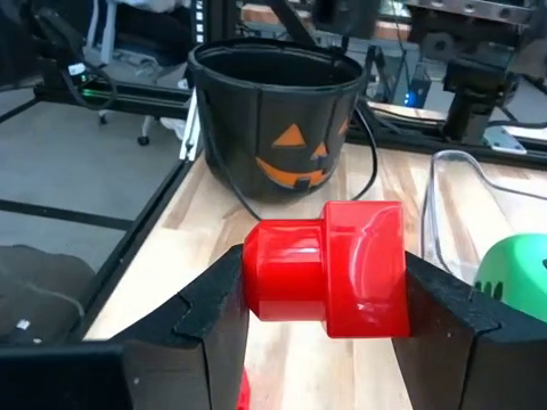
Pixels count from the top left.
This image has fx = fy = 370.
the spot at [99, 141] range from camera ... 213.3 centimetres.
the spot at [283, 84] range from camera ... 44.3 centimetres.
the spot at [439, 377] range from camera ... 7.0 centimetres.
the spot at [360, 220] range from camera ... 9.3 centimetres.
